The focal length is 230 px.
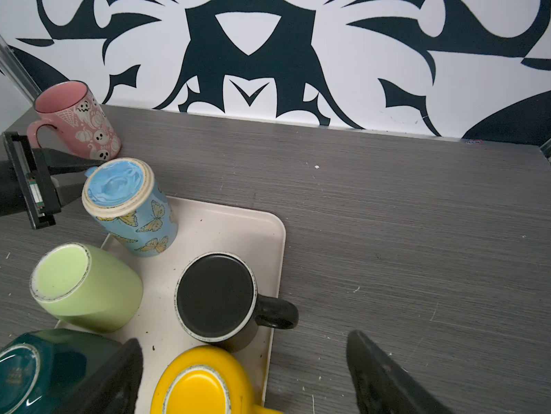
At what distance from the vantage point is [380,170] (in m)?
0.45

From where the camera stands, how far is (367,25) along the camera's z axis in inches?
15.90

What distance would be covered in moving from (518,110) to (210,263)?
0.60 m

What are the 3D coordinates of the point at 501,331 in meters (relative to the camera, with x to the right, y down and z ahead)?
(0.265, 0.139, 0.312)

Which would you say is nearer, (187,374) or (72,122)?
(187,374)

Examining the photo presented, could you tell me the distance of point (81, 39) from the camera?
0.45 m

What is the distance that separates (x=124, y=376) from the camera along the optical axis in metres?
0.07

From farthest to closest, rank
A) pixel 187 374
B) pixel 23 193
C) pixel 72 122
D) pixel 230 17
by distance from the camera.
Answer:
pixel 230 17
pixel 72 122
pixel 23 193
pixel 187 374

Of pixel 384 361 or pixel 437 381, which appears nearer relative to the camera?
pixel 384 361

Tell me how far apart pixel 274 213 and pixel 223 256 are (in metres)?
0.16

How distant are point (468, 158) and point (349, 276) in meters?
0.33

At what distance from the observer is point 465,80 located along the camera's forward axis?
1.486ft

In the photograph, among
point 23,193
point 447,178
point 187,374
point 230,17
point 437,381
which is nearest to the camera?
point 187,374

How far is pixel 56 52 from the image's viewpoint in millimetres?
478

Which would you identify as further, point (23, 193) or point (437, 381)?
point (437, 381)

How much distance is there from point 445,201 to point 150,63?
621 millimetres

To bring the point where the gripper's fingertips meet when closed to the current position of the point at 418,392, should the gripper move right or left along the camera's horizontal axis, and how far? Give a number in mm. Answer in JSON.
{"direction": "right", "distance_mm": 51}

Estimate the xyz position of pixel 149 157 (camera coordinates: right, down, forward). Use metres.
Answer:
(-0.255, -0.093, 0.438)

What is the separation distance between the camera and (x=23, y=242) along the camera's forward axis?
1.071 feet

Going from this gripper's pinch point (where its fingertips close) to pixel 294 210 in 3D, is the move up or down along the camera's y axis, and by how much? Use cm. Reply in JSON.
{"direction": "up", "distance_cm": 4.5}

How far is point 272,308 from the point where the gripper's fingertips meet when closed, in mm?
139

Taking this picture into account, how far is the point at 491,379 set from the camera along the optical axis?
284mm

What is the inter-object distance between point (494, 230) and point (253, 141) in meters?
0.41

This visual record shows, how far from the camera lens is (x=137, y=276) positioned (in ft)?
0.99

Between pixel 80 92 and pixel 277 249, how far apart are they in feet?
1.40

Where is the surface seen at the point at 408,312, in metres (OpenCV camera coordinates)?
(0.164, 0.125, 0.315)

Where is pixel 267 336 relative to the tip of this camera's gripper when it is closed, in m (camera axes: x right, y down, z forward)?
(0.002, 0.097, 0.190)
